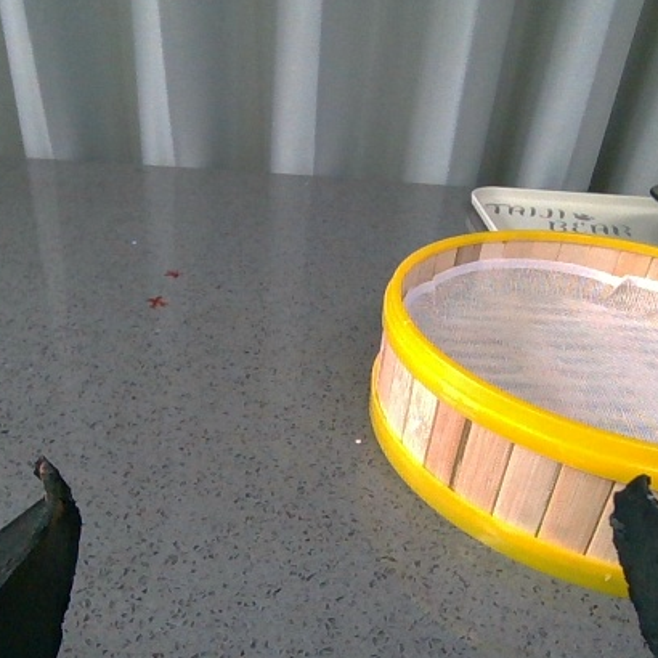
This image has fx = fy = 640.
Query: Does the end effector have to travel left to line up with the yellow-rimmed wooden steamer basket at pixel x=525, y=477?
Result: no
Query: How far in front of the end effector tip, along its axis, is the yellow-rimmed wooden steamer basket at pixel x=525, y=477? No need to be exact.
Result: 11 cm
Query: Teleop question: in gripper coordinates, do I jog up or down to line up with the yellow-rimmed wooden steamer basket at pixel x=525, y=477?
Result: down
